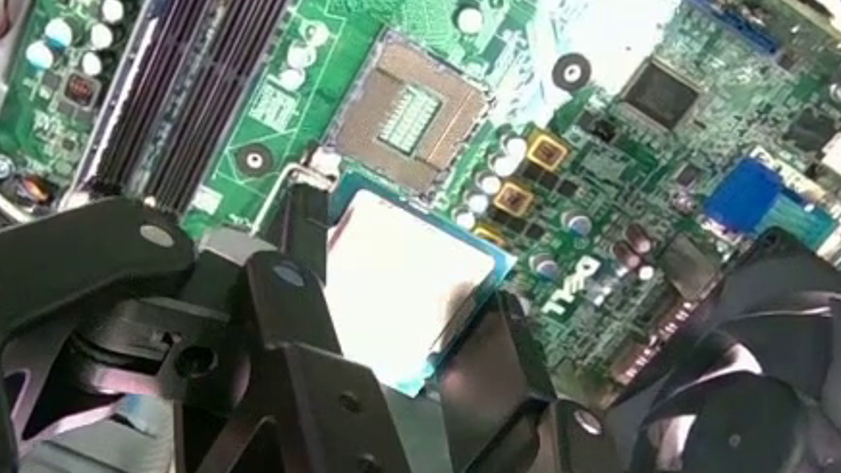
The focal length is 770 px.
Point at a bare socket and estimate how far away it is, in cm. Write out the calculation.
Pixel: (417, 105)
Opposite edges: (357, 88), (464, 147)
Span in pixels = √((464 - 357)² + (147 - 88)²) = 122 px
True span ≈ 3.9 cm
Depth = focal length · true span / span in pixels = 770 · 3.9 / 122 = 24.6 cm
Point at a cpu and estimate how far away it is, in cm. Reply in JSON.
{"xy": [406, 278], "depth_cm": 14.9}
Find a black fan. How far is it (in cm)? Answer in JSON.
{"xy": [776, 429], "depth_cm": 18.1}
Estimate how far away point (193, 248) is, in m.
0.109
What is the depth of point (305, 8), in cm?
23.1
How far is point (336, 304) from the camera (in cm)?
15.0
